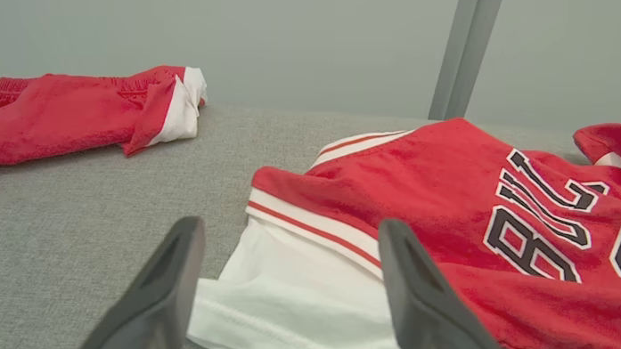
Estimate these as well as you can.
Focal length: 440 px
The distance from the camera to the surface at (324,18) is 0.719 m.
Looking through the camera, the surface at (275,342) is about 0.198 m away.
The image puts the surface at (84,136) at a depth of 0.323 m.
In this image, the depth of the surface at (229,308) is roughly 0.198 m.
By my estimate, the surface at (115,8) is 0.688 m from the camera.
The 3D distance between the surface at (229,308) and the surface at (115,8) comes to 0.651 m.
